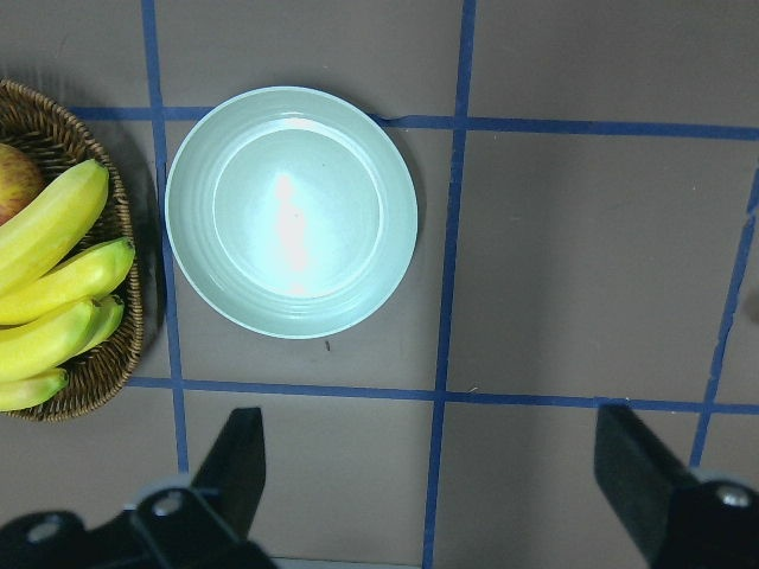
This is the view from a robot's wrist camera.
**Question:** Should the end effector go left or right so it's aligned with the pale mint plate at x=291, y=198?
**Answer:** left

**Question:** Forward gap along the approach axis between gripper tips and the pale mint plate at x=291, y=198, in cm? Just the number.
**Answer:** 30.1

